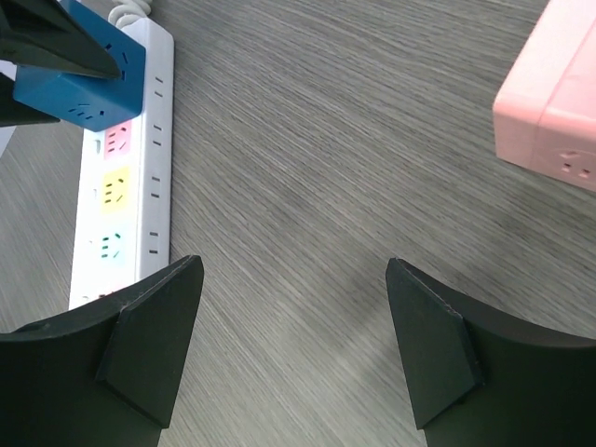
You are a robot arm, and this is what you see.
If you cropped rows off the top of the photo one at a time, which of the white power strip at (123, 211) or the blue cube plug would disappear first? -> the blue cube plug
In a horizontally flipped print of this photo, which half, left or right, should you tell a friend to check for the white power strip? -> right
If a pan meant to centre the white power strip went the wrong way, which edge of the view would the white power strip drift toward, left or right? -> left
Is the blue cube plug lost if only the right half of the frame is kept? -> yes
